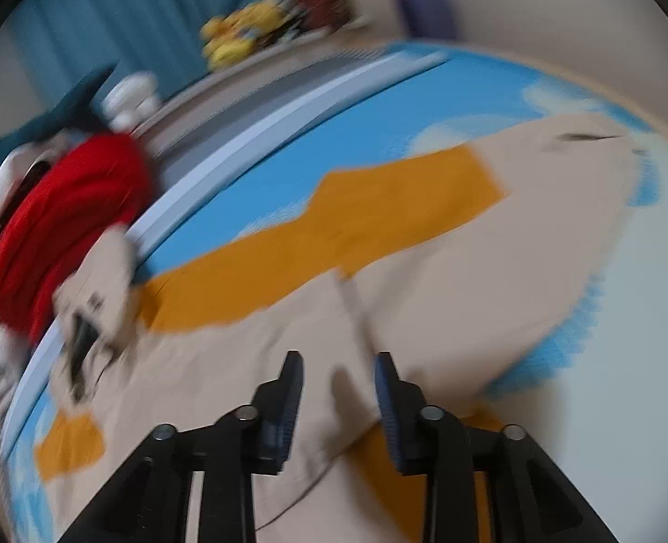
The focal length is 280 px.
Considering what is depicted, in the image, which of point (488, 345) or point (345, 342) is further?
point (345, 342)

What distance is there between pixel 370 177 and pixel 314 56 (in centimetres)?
98.2

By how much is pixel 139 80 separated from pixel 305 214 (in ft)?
3.423

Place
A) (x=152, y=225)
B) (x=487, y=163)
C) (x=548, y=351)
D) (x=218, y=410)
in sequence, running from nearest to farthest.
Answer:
(x=548, y=351)
(x=218, y=410)
(x=487, y=163)
(x=152, y=225)

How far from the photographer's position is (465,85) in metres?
0.431

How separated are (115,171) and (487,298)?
2.112 feet

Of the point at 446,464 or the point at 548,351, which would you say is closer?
the point at 446,464

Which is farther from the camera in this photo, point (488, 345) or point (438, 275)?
point (438, 275)

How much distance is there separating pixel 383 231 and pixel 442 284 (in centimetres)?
6.7

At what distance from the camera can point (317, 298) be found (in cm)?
22.6

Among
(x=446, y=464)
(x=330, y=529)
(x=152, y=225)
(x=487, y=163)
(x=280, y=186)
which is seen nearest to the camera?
(x=446, y=464)

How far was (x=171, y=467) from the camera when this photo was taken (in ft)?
0.170

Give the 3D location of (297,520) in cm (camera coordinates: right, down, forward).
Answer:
(-2.5, 16.1, 13.1)

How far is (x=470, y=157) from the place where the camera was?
0.275m

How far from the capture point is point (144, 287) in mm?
303

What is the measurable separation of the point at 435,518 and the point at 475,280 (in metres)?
0.181

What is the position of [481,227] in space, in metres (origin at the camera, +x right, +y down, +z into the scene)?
(0.129, -0.039, 0.224)

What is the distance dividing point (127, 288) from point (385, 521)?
12.95 inches

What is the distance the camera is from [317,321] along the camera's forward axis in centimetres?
21.7

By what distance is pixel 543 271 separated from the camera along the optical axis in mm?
179

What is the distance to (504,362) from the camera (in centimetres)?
14.8

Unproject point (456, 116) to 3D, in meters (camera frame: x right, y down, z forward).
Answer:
(0.186, -0.239, 0.360)

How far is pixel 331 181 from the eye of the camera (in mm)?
267
